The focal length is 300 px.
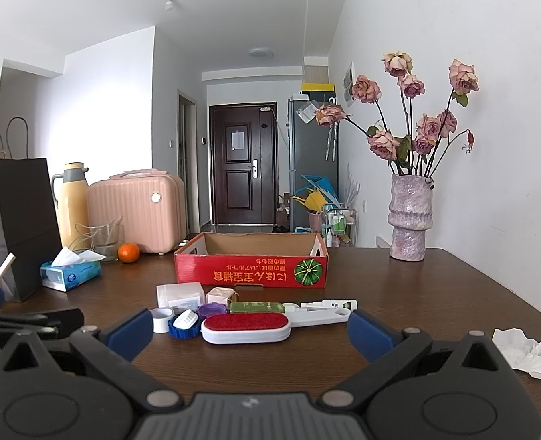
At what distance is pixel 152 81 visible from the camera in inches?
110.84

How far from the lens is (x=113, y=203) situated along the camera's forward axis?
820 mm

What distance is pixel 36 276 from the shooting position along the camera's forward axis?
0.549 metres

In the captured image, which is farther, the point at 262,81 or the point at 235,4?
the point at 262,81

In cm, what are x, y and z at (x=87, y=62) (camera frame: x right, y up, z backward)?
(-218.6, 199.5, -278.0)

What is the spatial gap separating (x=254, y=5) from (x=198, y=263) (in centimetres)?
297.4

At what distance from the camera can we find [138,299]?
0.552 m

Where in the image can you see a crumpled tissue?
[525, 352]

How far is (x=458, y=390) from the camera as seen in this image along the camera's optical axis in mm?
50

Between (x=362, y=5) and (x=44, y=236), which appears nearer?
(x=44, y=236)

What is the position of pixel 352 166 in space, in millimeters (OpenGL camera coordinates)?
(739, 482, -2585)

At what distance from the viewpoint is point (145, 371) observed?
1.085ft

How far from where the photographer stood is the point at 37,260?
56.6 centimetres

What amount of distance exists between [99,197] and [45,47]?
337.9 centimetres

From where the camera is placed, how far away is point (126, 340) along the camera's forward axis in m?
0.098

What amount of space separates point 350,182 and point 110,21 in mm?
3045

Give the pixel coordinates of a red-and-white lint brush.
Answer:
[247,327]

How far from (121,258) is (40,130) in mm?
3625

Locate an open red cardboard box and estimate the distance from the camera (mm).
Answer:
[251,272], 620 mm

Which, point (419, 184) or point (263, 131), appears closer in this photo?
point (419, 184)
